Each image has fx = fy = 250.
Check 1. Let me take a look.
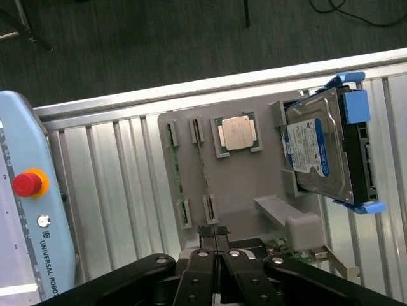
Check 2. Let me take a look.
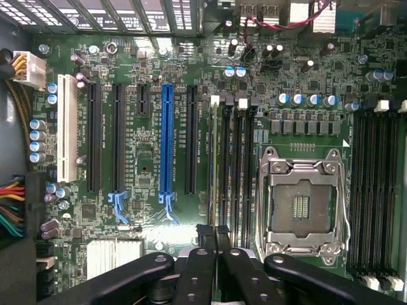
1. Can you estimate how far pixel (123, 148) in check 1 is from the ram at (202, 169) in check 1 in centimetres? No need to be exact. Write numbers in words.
twelve centimetres
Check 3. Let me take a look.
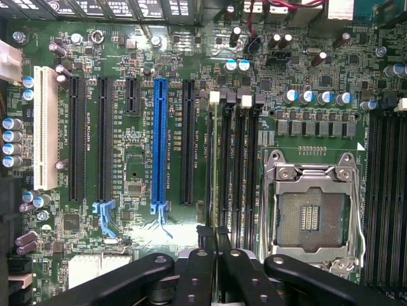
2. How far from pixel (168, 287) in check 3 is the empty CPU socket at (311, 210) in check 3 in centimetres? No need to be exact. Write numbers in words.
fourteen centimetres
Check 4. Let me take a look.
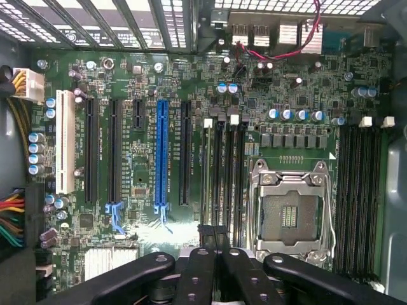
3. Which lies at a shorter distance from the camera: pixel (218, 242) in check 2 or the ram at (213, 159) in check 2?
pixel (218, 242) in check 2
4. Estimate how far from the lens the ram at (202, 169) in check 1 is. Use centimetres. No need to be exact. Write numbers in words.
thirty-five centimetres
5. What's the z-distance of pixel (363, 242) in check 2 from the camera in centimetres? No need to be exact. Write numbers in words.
twenty-two centimetres
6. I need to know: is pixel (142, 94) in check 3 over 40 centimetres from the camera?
no
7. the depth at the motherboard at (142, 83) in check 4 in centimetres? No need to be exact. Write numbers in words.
twenty-two centimetres
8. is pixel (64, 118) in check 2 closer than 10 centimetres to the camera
no
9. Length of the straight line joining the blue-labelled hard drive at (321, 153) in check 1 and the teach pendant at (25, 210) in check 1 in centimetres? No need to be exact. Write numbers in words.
thirty-six centimetres
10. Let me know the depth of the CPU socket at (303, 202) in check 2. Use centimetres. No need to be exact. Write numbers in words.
twenty-two centimetres
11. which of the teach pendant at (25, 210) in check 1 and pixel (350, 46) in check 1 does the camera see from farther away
pixel (350, 46) in check 1
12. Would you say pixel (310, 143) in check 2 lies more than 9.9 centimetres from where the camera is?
yes
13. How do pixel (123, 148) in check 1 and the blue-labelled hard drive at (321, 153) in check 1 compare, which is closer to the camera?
the blue-labelled hard drive at (321, 153) in check 1
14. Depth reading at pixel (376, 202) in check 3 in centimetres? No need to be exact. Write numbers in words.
nineteen centimetres
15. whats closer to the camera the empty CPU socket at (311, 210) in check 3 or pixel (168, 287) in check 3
pixel (168, 287) in check 3
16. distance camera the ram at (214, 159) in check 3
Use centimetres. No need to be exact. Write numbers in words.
nineteen centimetres
